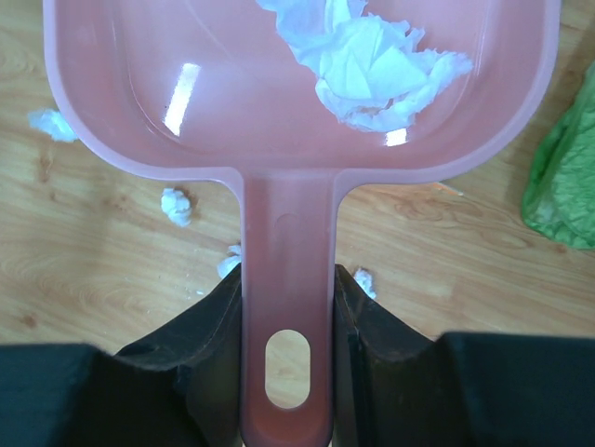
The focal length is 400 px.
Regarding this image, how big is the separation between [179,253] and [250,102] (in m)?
0.307

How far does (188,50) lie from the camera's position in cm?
12.6

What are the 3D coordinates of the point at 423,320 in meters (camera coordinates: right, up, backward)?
(0.125, -0.097, -0.399)

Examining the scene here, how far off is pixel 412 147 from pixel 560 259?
0.340m

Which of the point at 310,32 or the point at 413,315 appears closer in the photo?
the point at 310,32

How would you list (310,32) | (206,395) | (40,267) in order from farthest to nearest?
1. (40,267)
2. (310,32)
3. (206,395)

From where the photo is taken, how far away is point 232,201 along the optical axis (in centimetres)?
39.9

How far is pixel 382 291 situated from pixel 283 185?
0.311 meters

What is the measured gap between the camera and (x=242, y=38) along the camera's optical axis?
124 mm

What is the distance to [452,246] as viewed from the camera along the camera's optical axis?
0.389 metres

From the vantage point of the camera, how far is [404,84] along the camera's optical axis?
0.122 m

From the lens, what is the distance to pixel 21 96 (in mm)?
400

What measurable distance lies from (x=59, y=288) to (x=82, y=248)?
5.2 centimetres

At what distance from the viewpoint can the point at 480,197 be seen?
0.382 m

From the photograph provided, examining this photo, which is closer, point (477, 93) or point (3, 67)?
point (477, 93)

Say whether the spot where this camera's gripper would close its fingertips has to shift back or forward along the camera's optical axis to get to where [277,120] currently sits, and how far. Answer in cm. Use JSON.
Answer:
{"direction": "back", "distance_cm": 2.0}

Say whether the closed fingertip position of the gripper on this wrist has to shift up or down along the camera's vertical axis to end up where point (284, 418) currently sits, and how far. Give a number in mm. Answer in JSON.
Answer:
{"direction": "down", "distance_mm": 35}

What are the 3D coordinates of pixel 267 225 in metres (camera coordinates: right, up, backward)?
(-0.008, -0.001, -0.110)

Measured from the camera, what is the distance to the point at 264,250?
0.110 metres

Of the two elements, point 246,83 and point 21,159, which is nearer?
point 246,83

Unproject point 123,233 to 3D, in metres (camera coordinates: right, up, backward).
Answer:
(-0.182, -0.010, -0.410)

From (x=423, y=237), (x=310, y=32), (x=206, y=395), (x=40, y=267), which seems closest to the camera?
(x=206, y=395)

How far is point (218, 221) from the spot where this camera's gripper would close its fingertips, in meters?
0.263

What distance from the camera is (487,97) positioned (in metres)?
0.118

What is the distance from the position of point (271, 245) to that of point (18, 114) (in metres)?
0.424

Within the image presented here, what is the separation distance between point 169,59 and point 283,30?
0.038 meters

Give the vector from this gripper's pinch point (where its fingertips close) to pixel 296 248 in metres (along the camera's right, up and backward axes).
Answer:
(0.009, 0.010, 0.038)
